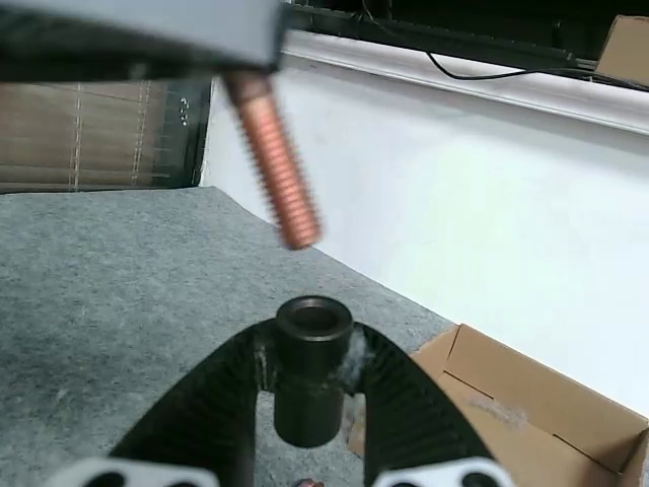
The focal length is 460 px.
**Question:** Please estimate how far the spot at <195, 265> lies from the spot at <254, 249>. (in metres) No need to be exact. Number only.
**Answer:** 0.09

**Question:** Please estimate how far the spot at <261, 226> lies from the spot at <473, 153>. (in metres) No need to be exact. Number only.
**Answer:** 0.31

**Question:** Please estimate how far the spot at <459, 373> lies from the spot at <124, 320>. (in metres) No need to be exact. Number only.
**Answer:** 0.29

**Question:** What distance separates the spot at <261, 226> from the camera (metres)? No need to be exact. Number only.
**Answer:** 0.65

